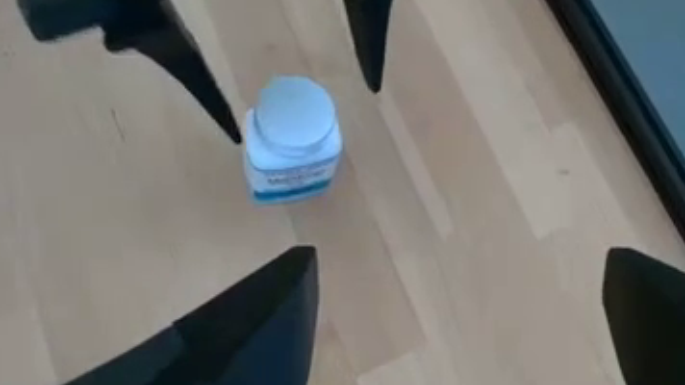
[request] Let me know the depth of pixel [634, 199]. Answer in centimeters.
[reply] 41.2 centimeters
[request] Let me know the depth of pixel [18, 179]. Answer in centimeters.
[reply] 36.8 centimeters
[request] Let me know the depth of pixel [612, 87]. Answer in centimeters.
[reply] 42.4 centimeters
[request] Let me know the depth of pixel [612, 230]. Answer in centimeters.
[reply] 40.2 centimeters
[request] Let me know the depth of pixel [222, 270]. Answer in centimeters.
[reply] 36.4 centimeters
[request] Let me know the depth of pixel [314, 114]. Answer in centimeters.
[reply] 31.2 centimeters
